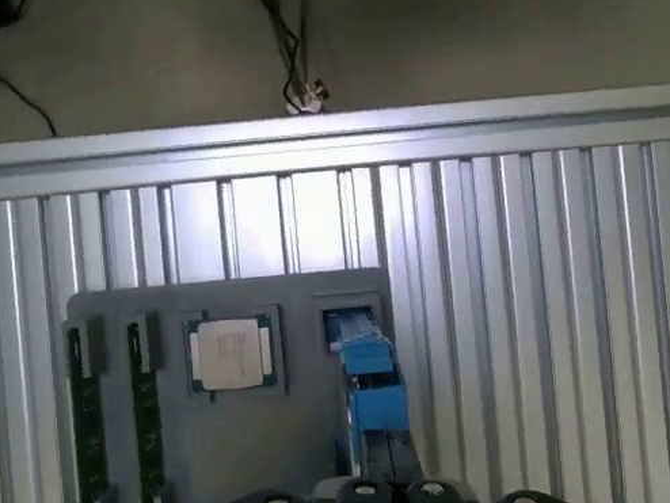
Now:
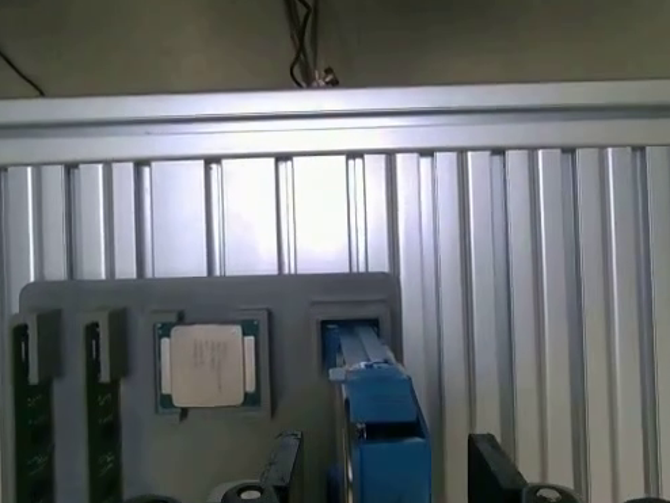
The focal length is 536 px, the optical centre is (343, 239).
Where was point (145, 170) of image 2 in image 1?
[166, 192]
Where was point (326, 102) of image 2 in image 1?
[315, 126]
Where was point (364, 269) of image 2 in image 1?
[357, 265]
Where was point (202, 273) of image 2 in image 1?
[220, 277]
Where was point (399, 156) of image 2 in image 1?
[381, 168]
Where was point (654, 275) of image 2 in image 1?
[604, 257]
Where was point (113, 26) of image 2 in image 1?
[110, 48]
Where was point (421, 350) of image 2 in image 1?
[409, 332]
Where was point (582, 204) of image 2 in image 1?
[540, 199]
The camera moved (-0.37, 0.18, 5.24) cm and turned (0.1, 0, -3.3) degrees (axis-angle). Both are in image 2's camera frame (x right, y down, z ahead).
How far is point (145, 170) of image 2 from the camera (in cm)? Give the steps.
Same point in image 1: (166, 192)
Lens distortion: small
With the camera's turn undone = (166, 192) rotated by (-0.1, 0, 3.3) degrees = (169, 183)
Shift in x = 169 − 145 = 24 px
Pixels from centre = 169 − 343 = -174 px
Depth = (focal length × move right − pixels from centre × move ahead) ÷ shift = (536 × (-0.37) − (-174) × 5.24) ÷ 24 = (-198.32 − (-911.76)) ÷ 24 = 713.44 ÷ 24 = 29.7 cm
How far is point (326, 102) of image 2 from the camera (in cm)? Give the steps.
Same point in image 1: (315, 126)
Lens distortion: small
With the camera's turn undone = (315, 126) rotated by (-0.1, 0, 3.3) degrees = (322, 126)
Shift in y = 126 − 102 = 24 px
Pixels from centre = 126 − 239 = -113 px
Depth = (focal length × move down − pixels from centre × move ahead) ÷ shift = (536 × 0.18 − (-113) × 5.24) ÷ 24 = (96.48 − (-592.12)) ÷ 24 = 688.6 ÷ 24 = 28.7 cm
